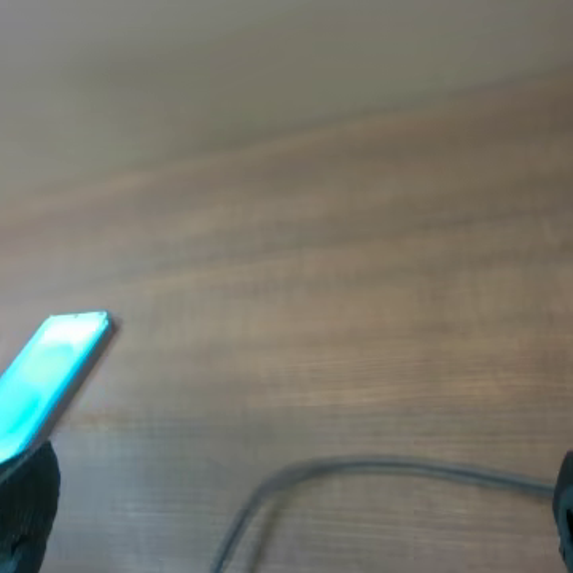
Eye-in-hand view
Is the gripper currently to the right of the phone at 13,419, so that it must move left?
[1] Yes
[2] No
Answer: [1]
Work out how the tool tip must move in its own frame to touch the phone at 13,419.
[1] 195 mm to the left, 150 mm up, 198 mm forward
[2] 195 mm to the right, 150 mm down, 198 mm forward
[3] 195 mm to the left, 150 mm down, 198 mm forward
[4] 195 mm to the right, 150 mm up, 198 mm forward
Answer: [3]
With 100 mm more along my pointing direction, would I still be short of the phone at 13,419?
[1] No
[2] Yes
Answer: [2]
